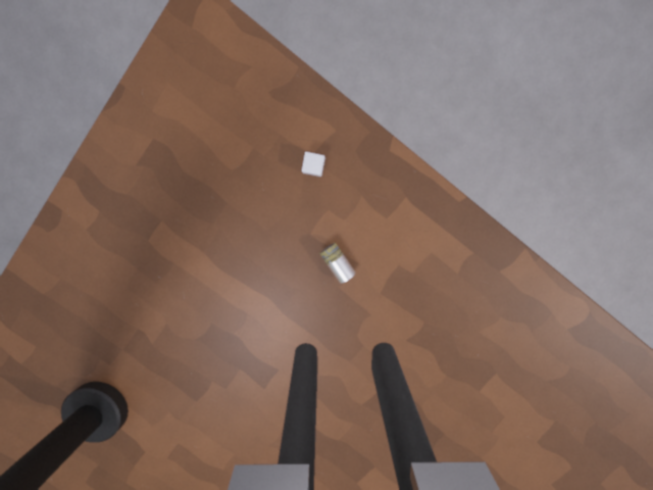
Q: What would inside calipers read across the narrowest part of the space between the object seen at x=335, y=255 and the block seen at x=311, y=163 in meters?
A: 0.090
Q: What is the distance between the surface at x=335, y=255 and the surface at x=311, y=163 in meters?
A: 0.121
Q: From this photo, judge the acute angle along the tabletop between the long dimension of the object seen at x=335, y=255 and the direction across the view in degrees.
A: 56
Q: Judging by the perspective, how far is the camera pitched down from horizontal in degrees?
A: 81
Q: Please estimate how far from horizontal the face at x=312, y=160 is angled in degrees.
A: 0
